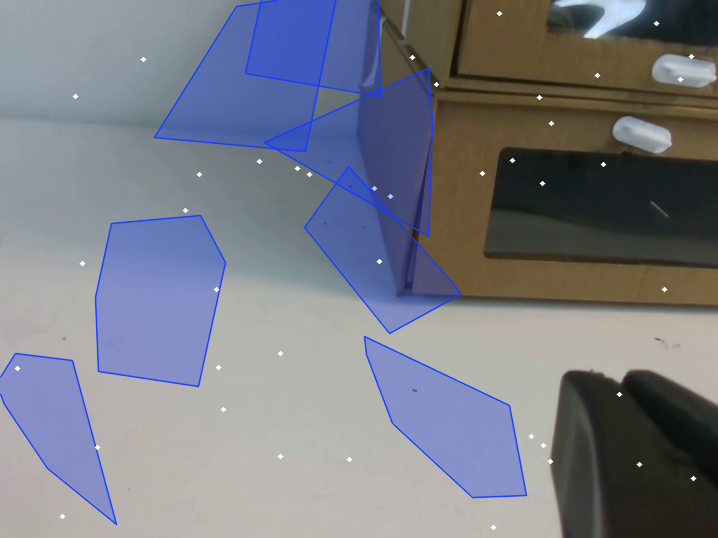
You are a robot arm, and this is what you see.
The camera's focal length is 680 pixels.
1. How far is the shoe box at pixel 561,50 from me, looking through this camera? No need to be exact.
Looks like 37 centimeters.
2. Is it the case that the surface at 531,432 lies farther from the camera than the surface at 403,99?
no
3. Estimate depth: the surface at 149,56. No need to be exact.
The camera is 65 centimeters from the surface at 149,56.
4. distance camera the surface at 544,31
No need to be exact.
It's 36 centimeters away.
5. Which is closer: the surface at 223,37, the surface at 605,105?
The surface at 605,105 is closer to the camera.
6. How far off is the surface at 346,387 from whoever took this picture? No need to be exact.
It's 37 centimeters away.
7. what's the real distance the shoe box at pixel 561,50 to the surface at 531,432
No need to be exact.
About 20 centimeters apart.
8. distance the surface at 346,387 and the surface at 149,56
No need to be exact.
Best guess: 43 centimeters.
